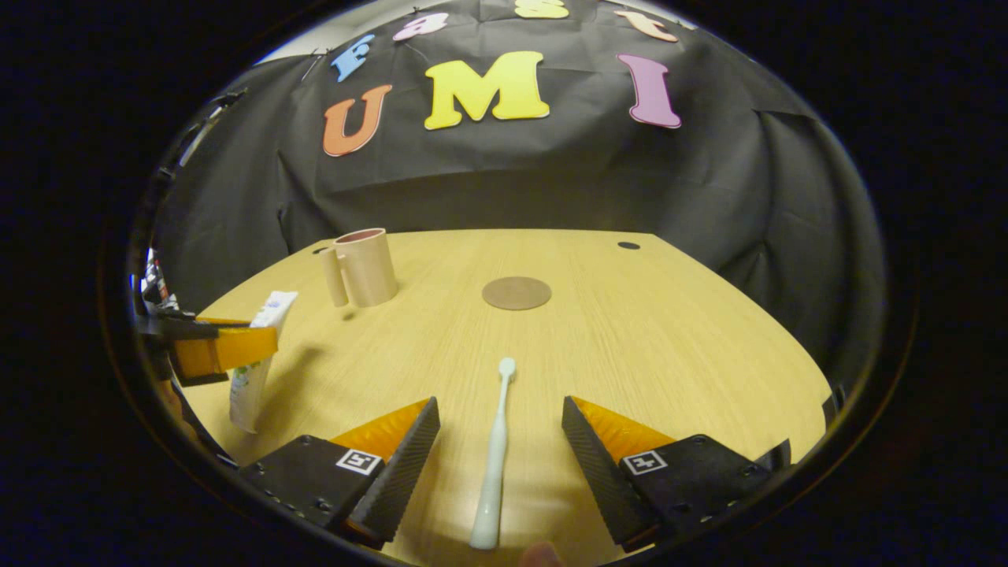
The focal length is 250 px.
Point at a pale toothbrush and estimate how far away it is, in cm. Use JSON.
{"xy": [494, 457], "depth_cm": 12.0}
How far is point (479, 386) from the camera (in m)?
0.181
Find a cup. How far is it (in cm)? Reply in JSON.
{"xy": [362, 268], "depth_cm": 26.5}
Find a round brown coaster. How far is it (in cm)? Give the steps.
Pixel: (516, 293)
Edge pixels: (482, 293), (551, 293)
Apparent span = 551 − 482 = 69 px
True span ≈ 8.8 cm
Distance = focal length × true span ÷ apparent span = 250 × 8.8 ÷ 69 = 31.9 cm
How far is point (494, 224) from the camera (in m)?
0.676
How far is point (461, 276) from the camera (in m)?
0.382
